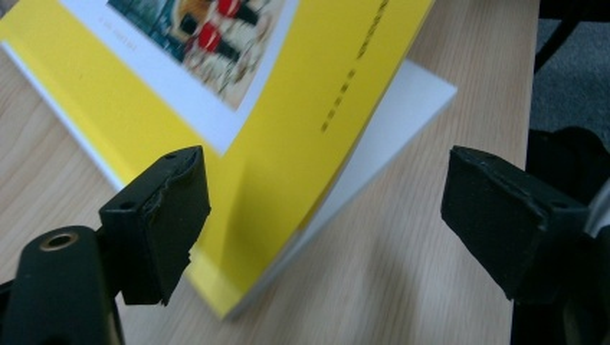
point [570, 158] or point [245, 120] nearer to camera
The closer one is point [245, 120].

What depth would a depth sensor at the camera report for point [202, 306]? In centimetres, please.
Estimated at 11.7 cm.

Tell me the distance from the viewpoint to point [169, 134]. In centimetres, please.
Point [169, 134] sits about 13.7 cm away.

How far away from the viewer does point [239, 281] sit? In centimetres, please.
About 11.5 cm from the camera.

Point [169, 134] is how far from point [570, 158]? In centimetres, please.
Around 30.7 cm, point to point.

